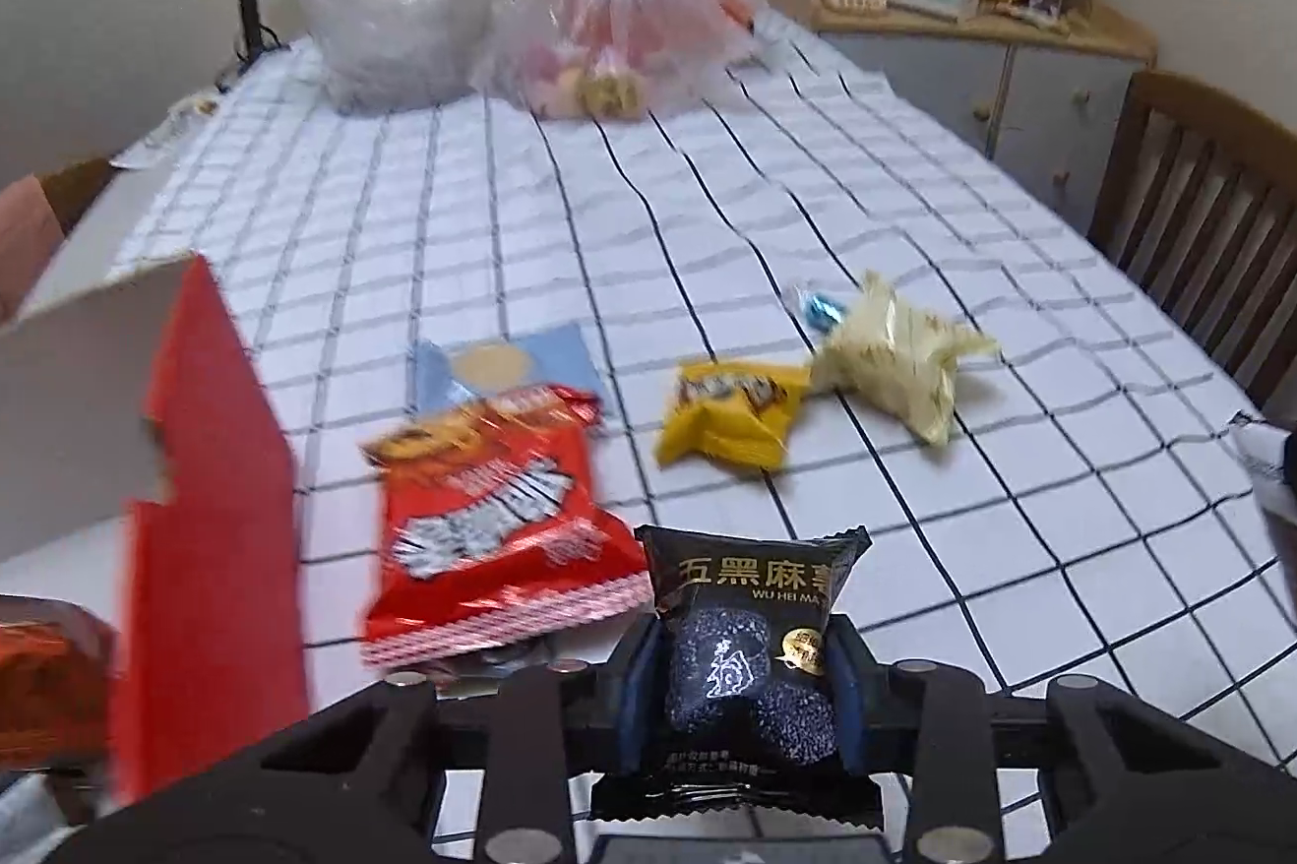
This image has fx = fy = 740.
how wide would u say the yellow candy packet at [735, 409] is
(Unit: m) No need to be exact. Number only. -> 0.05
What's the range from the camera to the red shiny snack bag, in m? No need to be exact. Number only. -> 0.23
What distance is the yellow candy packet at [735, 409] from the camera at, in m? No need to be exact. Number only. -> 0.28
